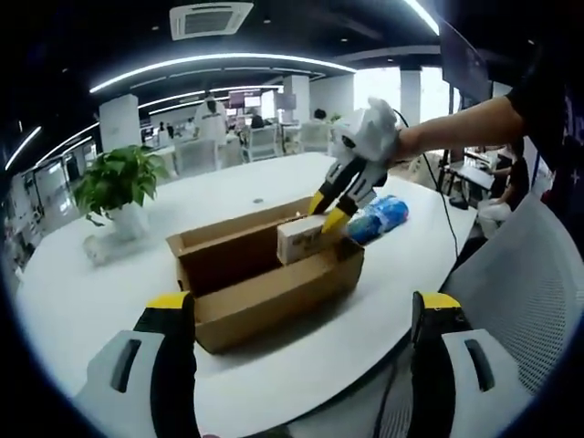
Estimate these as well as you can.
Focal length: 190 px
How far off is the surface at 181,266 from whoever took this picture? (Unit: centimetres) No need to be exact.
Approx. 28 centimetres
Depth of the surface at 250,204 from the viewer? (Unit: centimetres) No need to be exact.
Approx. 65 centimetres
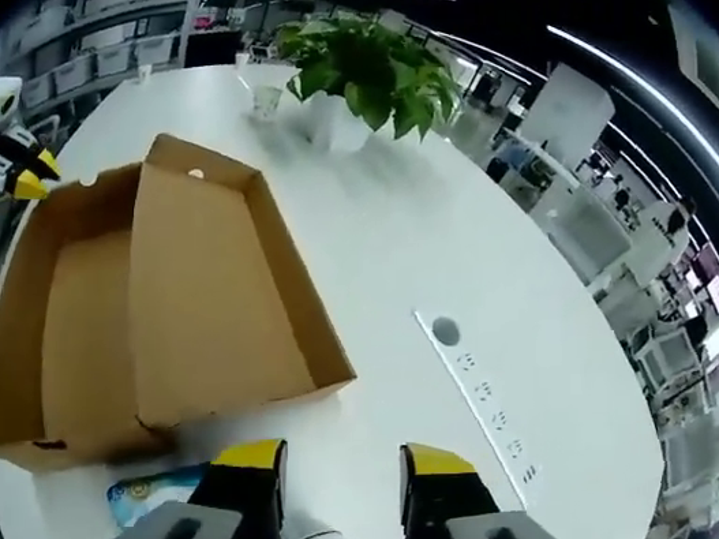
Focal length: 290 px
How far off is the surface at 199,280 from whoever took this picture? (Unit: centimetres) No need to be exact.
Approx. 21 centimetres
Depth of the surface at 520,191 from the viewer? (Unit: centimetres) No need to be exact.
Approx. 366 centimetres
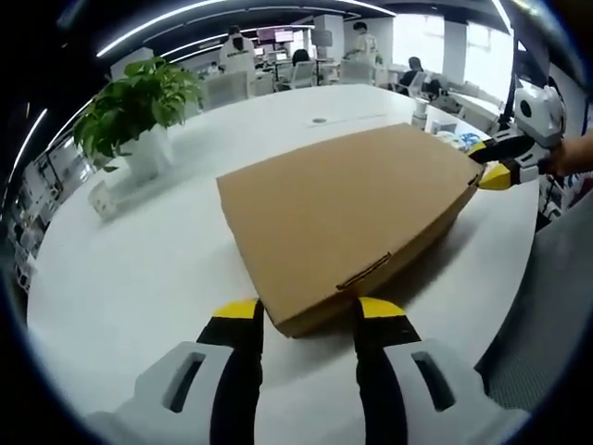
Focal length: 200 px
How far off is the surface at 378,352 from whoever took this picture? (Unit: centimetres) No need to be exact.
Approx. 6 centimetres
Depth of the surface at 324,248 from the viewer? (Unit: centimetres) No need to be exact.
Approx. 12 centimetres
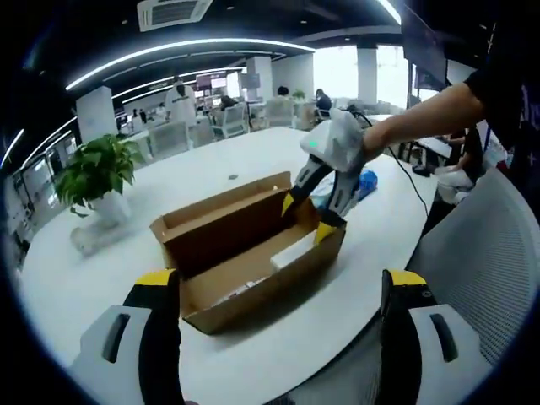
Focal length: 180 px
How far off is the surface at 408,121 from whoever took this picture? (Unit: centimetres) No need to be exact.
Approx. 21 centimetres
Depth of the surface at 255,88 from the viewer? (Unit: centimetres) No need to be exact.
Approx. 348 centimetres
